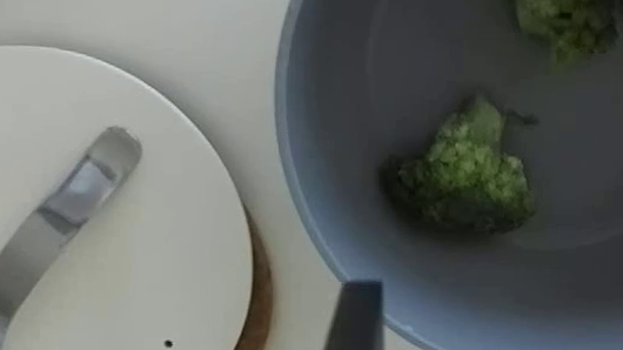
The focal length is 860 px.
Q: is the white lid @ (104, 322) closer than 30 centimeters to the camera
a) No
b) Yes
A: a
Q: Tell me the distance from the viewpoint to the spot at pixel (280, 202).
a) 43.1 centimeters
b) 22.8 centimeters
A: a
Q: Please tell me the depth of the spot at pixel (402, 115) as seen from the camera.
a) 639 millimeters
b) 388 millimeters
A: b
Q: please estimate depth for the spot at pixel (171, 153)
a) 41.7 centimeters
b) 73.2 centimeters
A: a
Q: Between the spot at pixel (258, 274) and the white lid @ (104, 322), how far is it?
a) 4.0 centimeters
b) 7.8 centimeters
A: b
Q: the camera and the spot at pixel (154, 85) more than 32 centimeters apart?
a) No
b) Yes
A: b
